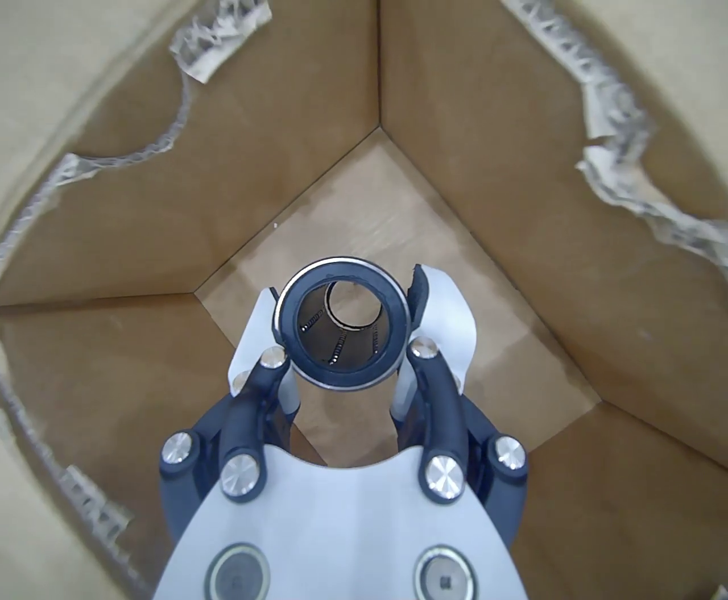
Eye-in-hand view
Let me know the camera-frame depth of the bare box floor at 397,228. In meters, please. 0.221 m
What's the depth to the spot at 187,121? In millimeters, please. 106 mm
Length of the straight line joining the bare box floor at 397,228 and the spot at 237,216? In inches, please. 4.8 in
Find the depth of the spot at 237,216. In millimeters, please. 190 mm
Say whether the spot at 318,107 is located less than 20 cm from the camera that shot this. yes
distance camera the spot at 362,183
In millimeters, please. 223 mm
